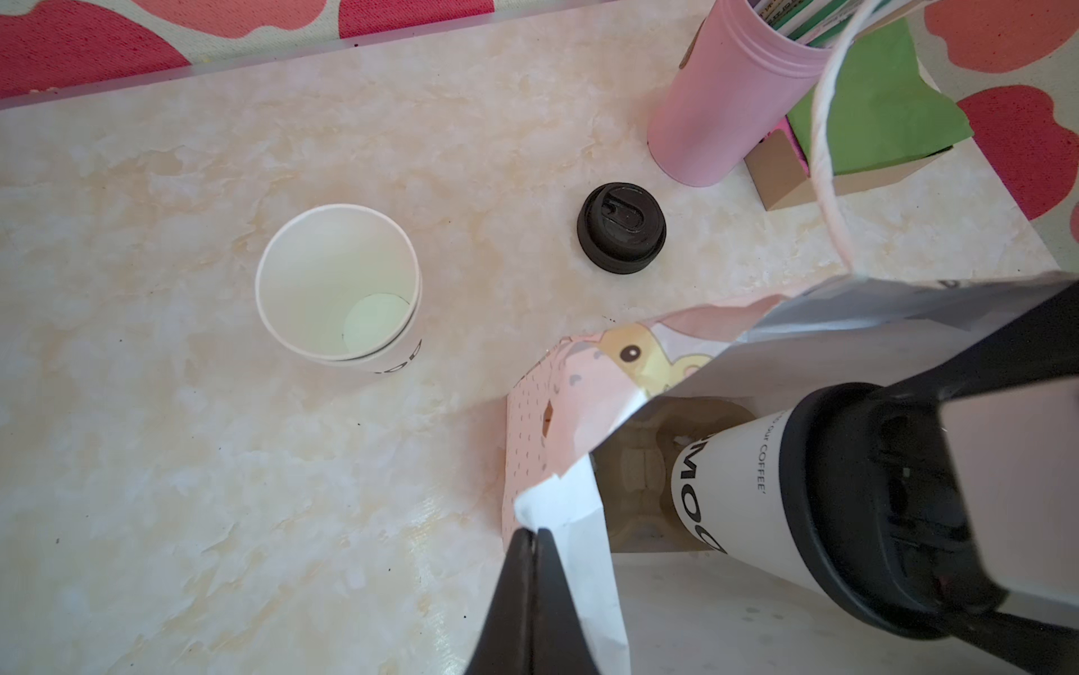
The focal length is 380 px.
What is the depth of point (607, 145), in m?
0.422
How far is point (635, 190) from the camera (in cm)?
37.8
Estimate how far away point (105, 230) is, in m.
0.323
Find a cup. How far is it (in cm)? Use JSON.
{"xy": [339, 284], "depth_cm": 28.2}
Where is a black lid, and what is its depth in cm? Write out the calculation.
Pixel: (620, 221)
Edge pixels: (621, 183), (621, 273)
Apparent span = 273 − 183 = 90 px
Physical span ≈ 8.5 cm
Depth = focal length × physical span ÷ apparent span = 380 × 8.5 ÷ 90 = 35.9 cm
